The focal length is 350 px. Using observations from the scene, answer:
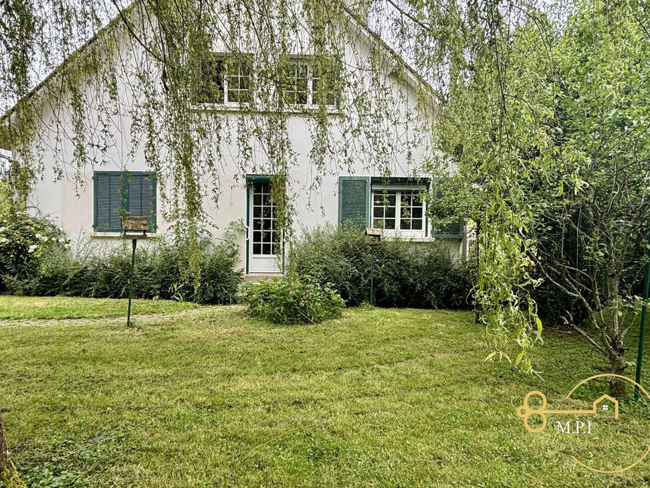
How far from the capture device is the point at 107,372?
10.7ft

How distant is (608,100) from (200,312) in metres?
5.48

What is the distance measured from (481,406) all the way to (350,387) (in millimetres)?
1014

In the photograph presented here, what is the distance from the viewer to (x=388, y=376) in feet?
10.6

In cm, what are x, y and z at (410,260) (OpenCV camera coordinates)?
(155, 29, 636)

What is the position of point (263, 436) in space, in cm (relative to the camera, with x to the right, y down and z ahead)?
(-40, 123, 227)

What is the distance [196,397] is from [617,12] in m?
3.35

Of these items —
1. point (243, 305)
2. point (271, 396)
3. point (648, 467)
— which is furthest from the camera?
point (243, 305)

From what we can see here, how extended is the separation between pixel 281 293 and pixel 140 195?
3.73 meters

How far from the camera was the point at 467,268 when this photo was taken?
6.09 m

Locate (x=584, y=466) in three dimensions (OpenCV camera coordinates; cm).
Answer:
(146, 126, 199)

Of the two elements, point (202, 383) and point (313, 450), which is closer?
point (313, 450)

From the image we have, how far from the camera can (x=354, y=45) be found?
205 cm

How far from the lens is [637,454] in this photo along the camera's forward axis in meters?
2.09

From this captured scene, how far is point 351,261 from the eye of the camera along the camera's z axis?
635 centimetres

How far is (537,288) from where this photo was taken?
4.87 metres

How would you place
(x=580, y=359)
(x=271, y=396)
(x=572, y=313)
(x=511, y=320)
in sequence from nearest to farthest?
(x=511, y=320) → (x=271, y=396) → (x=580, y=359) → (x=572, y=313)

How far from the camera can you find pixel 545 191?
3.02 m

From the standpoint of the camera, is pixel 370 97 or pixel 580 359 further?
pixel 580 359

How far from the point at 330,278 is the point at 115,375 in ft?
12.0

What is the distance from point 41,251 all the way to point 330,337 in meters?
5.71

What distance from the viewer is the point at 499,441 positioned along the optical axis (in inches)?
87.3

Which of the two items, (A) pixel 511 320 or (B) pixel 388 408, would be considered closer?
(A) pixel 511 320
